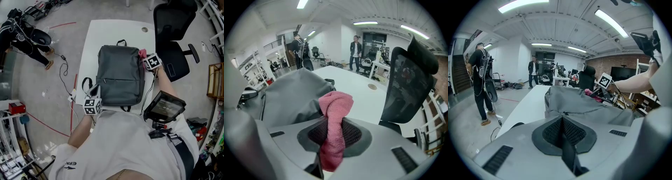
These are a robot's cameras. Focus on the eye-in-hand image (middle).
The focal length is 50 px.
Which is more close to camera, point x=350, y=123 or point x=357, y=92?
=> point x=350, y=123
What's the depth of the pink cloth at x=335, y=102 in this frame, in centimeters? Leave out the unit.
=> 9.0
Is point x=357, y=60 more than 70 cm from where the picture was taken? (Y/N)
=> Y.
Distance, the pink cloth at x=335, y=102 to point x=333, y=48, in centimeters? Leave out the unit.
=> 362.5
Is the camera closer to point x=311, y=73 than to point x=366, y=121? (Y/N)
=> N.
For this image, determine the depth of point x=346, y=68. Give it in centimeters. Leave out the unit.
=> 281.2
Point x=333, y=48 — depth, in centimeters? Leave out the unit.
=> 265.7
